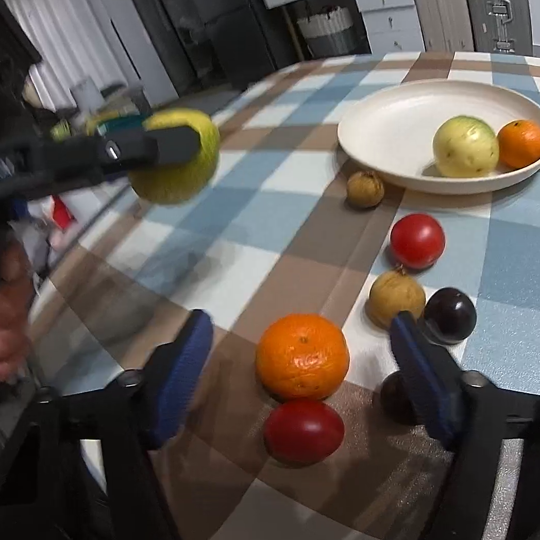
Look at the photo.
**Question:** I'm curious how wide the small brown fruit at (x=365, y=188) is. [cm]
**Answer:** 3.0

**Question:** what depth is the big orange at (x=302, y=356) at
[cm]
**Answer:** 13.5

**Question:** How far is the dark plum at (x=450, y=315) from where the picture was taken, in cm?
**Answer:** 14.1

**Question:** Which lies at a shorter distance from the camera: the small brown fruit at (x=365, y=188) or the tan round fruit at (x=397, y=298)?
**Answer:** tan round fruit

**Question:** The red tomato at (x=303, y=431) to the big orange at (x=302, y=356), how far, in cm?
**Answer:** 3.4

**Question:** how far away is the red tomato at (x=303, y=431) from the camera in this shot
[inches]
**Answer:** 4.6

